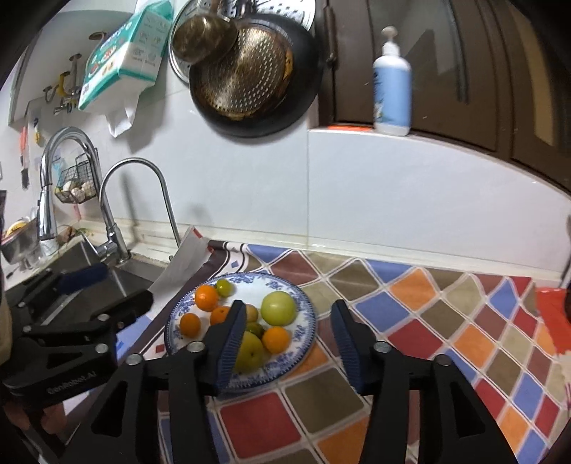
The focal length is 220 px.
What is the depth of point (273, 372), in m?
0.217
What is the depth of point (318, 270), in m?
0.378
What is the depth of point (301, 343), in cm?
25.4
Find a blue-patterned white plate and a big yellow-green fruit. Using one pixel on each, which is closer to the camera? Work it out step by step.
Blue-patterned white plate: pixel (250, 286), depth: about 35.8 cm
Big yellow-green fruit: pixel (278, 306), depth: about 27.7 cm
Depths: 27.7 < 35.8
Answer: big yellow-green fruit
